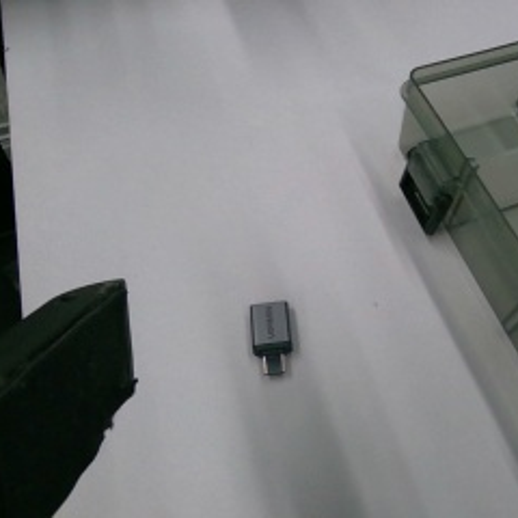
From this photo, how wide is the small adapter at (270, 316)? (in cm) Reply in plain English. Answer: The estimated width of the small adapter at (270, 316) is 1.4 cm.
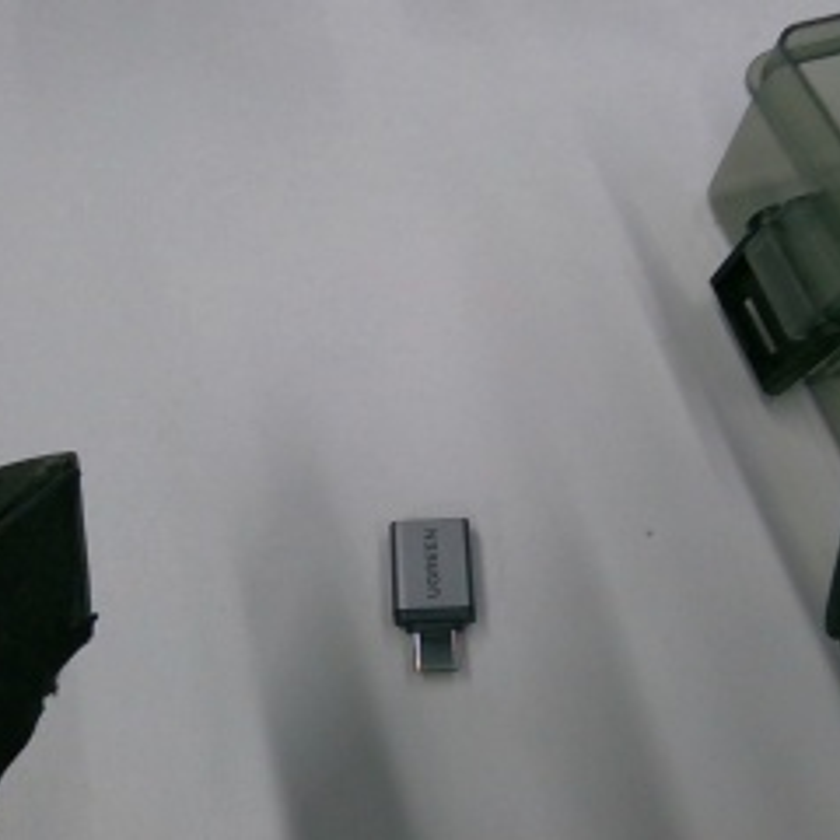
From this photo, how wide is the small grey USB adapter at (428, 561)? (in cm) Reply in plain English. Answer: The estimated width of the small grey USB adapter at (428, 561) is 1.3 cm.
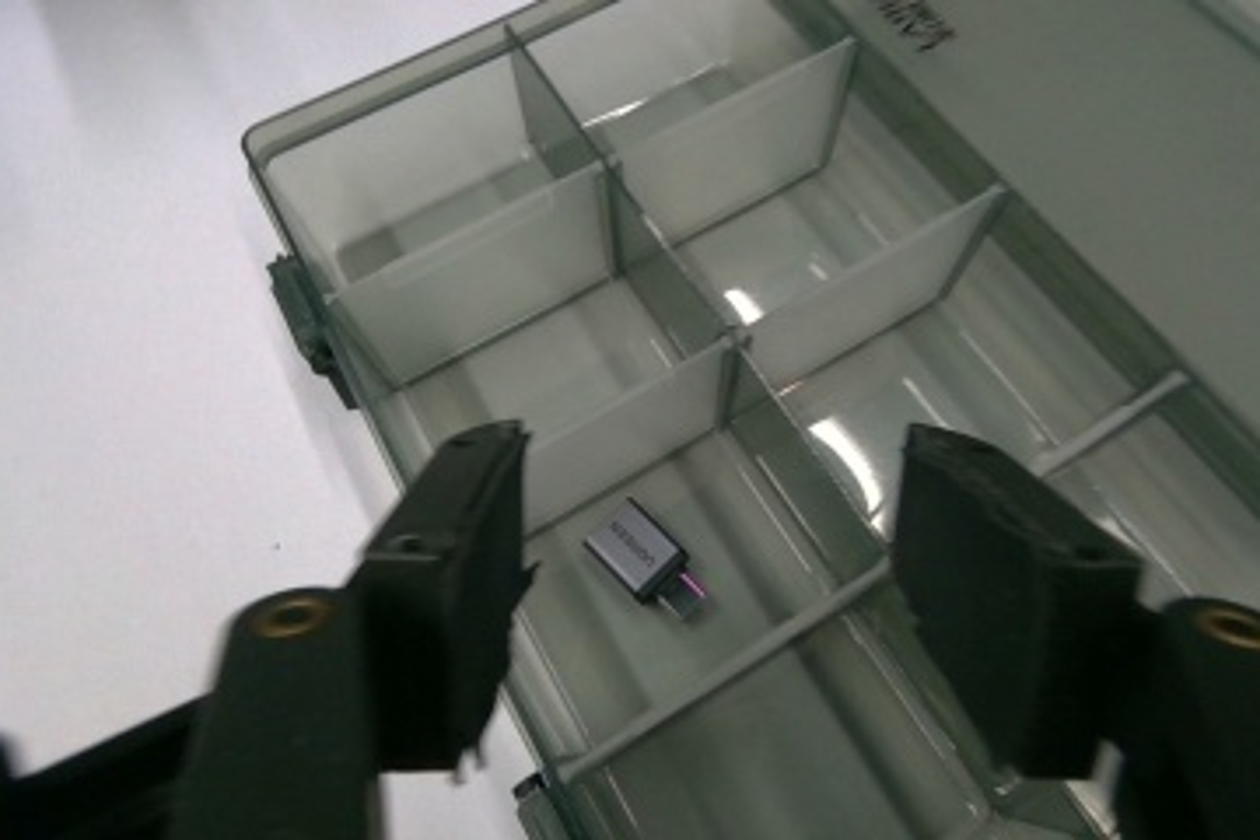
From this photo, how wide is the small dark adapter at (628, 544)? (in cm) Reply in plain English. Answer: The estimated width of the small dark adapter at (628, 544) is 1.4 cm.
